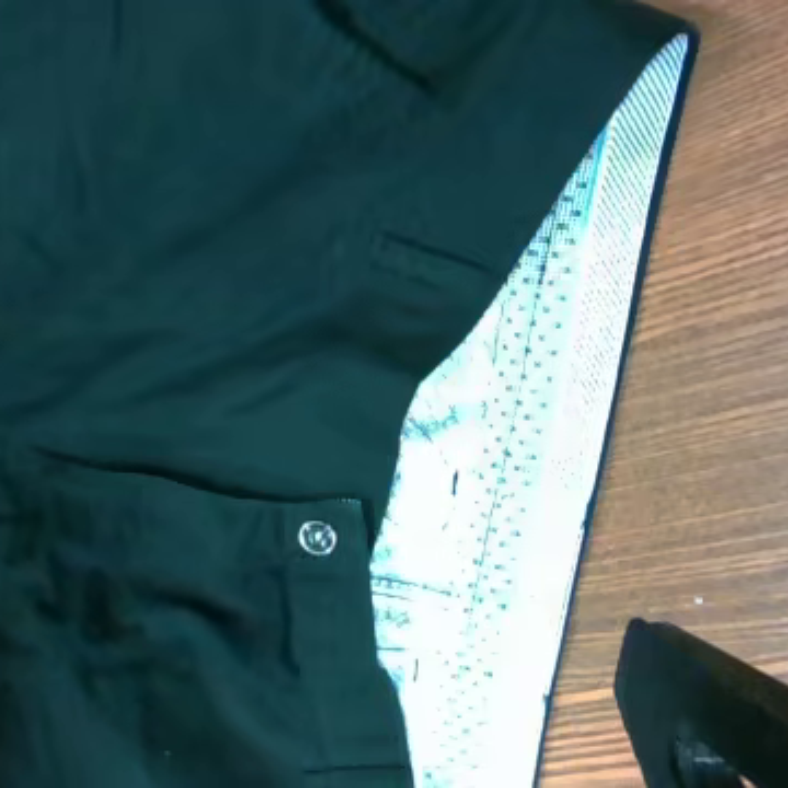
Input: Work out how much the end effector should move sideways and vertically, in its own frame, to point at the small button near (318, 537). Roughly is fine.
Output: 1 cm to the right and 11 cm down.
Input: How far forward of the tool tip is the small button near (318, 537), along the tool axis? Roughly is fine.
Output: 17 cm.
